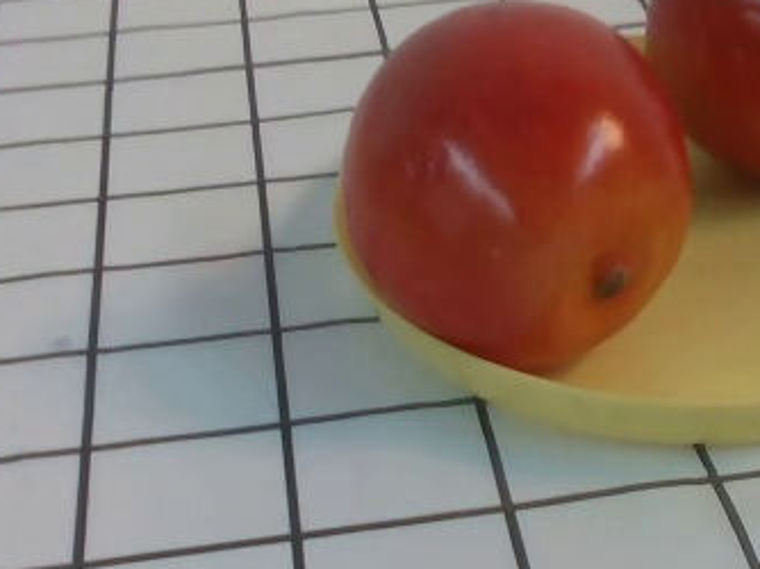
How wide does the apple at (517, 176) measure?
approximately 7.6 cm
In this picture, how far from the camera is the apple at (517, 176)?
approximately 27.9 cm
